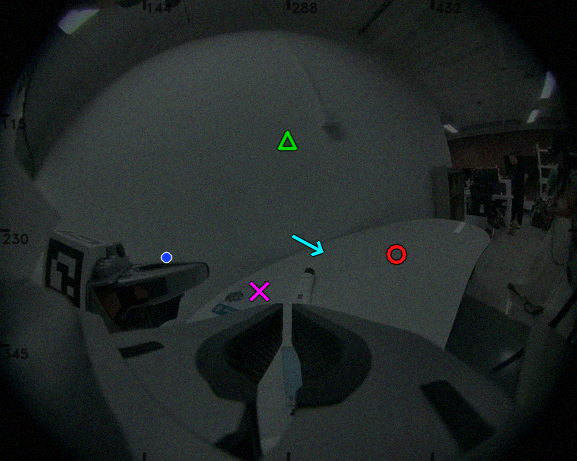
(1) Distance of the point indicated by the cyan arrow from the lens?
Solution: 21.8 inches
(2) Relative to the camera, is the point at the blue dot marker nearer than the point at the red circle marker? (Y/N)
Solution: N
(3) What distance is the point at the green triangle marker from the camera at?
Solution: 20.1 inches
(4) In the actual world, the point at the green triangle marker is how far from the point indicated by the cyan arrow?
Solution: 19.6 inches
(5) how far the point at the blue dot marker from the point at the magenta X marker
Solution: 18.0 inches
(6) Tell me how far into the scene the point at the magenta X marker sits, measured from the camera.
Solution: 15.5 inches
